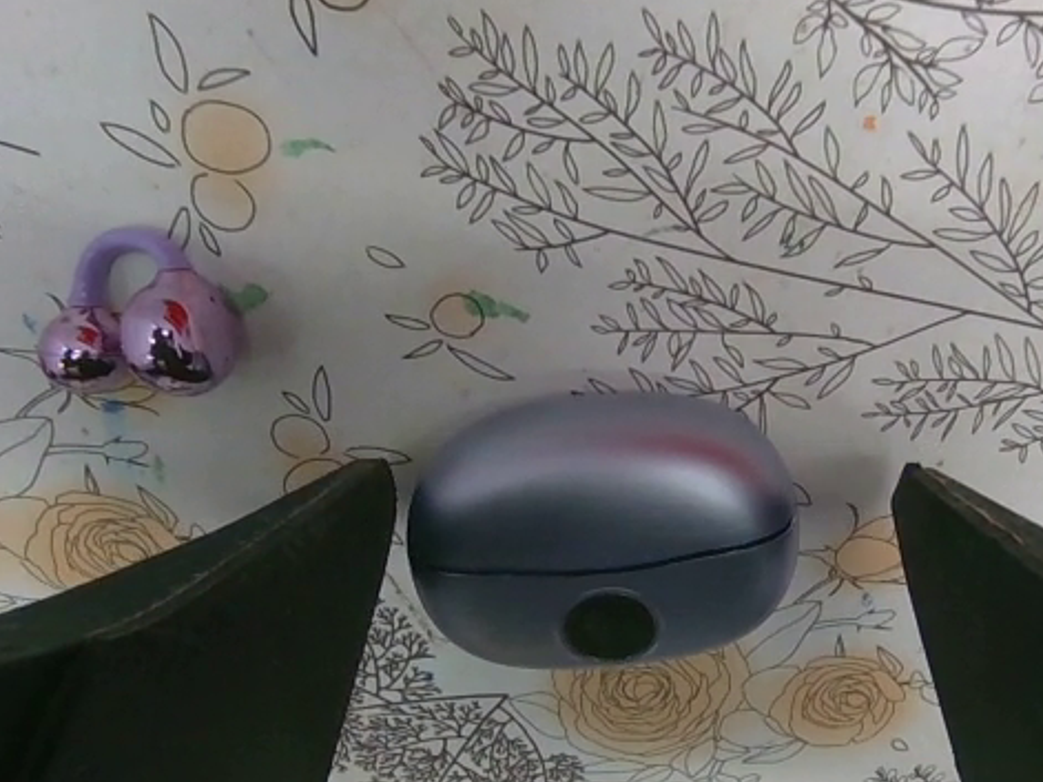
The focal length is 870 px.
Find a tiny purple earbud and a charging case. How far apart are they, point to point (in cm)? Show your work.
Tiny purple earbud: pixel (178, 337), depth ≈ 12.8 cm
Charging case: pixel (603, 528), depth ≈ 13.1 cm
Offset in the image plane ≈ 6.9 cm
Depth offset = 13.1 - 12.8 = 0.3 cm
Straight-line distance = sqrt(offset in the image plane^2 + depth offset^2) = sqrt(6.9^2 + 0.3^2) = 6.9 cm
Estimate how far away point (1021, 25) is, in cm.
12.8
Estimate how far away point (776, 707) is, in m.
0.184
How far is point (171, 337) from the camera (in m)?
0.127
